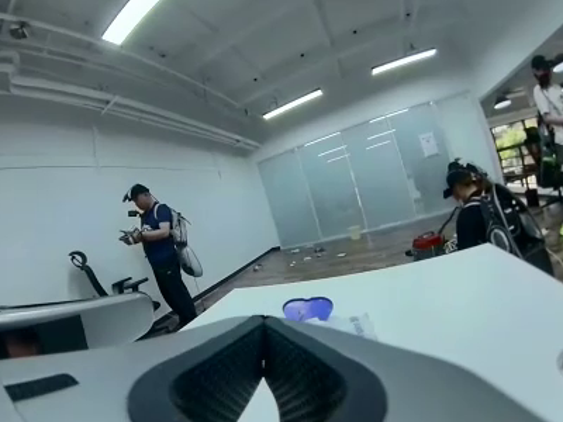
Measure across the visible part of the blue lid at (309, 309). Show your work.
True size: about 10.0 cm
Opposite edges: (283, 309), (331, 309)
Apparent size = 331 - 283 = 48 px
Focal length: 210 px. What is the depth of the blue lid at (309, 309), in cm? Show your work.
Distance = focal length * true size / apparent size = 210 * 10.0 / 48 = 43.8 cm
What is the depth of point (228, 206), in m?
4.208
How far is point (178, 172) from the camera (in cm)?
332.7
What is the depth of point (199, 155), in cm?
384.3
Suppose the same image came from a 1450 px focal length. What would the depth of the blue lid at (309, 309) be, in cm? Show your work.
Distance = focal length * true size / apparent size = 1450 * 10.0 / 48 = 302.1 cm
